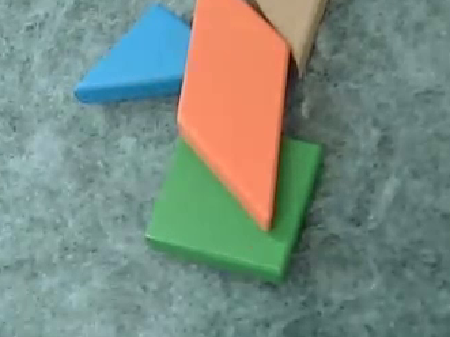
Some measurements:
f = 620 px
The light blue triangle less wide than 0.01 meters? Yes or no?
no
Quick one: depth of the light blue triangle? Tell me briefly.
Roughly 0.152 meters.
Give me the range from the camera to the green square. Tell me briefly.
0.139 meters.
How far away from the viewer does the orange parallelogram sit? Tell me briefly.
The depth is 0.145 meters.
